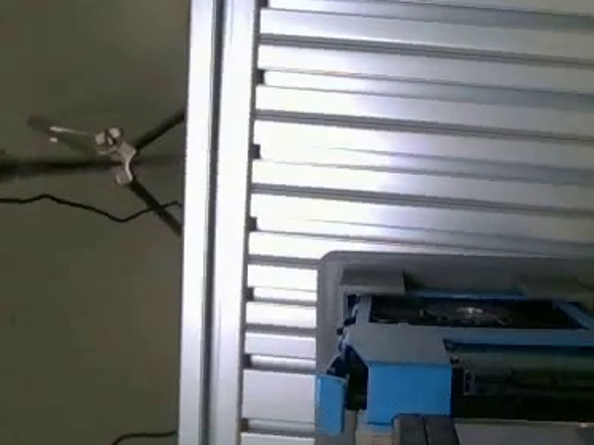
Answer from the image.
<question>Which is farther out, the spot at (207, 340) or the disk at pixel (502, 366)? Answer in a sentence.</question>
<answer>Of the spot at (207, 340) and the disk at pixel (502, 366), the one sitting further away is the spot at (207, 340).</answer>
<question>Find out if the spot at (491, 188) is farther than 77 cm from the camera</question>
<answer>No.</answer>
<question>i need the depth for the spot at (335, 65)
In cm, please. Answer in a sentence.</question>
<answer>Looking through the camera, the spot at (335, 65) is about 34.1 cm away.</answer>
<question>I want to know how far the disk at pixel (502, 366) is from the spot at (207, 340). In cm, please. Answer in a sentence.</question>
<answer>The Euclidean distance from the disk at pixel (502, 366) to the spot at (207, 340) measures 21.3 cm.</answer>
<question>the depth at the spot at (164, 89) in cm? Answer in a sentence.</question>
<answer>From the viewpoint of this photo, the spot at (164, 89) is 125.8 cm away.</answer>
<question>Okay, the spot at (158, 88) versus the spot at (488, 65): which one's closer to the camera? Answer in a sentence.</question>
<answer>Of the spot at (158, 88) and the spot at (488, 65), the one in front from the camera's view is the spot at (488, 65).</answer>
